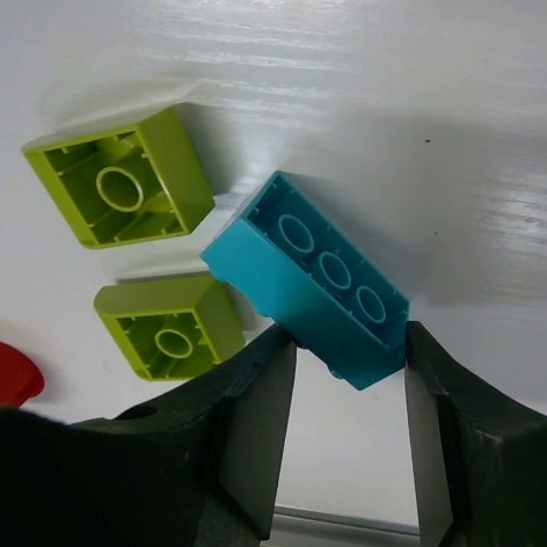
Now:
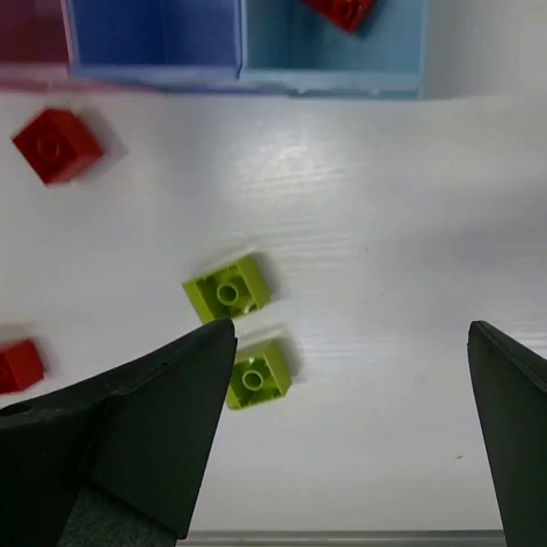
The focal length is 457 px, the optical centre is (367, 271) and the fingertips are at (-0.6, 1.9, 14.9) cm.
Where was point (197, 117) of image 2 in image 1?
out of view
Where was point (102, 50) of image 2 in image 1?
out of view
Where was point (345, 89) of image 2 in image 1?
out of view
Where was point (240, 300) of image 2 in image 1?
[148, 208]
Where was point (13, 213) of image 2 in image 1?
out of view
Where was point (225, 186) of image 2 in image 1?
out of view
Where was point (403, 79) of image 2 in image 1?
out of view
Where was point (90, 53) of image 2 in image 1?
out of view
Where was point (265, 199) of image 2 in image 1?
out of view
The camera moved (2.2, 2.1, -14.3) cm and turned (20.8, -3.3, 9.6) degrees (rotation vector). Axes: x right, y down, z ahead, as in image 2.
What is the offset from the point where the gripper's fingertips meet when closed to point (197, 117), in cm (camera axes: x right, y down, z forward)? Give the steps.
Same point in image 1: out of view, so can't triangulate
Depth ≈ 26.1 cm
Right of the camera = (x − centre x) × depth ÷ focal length = (197 − 367) × 26.1 ÷ 457 = -9.7 cm
Down from the camera = (y − centre y) × depth ÷ focal length = (117 − 271) × 26.1 ÷ 457 = -8.8 cm
From the fingertips = (right, down, depth) − fingertips = (-9.7, -8.8, 26.1) − (-0.6, 1.9, 14.9) = (-9.1, -10.7, 11.2) cm
Between the fingers? no
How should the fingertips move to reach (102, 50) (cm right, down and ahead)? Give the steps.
Same point in image 1: out of view, so can't triangulate
Depth ≈ 20.4 cm
Right of the camera ≈ -12.0 cm
Down from the camera ≈ -10.0 cm
From the fingertips = (right, down, depth) − fingertips = (-12.0, -10.0, 20.4) − (-0.6, 1.9, 14.9) = (-11.4, -11.9, 5.5) cm
Between the fingers? no
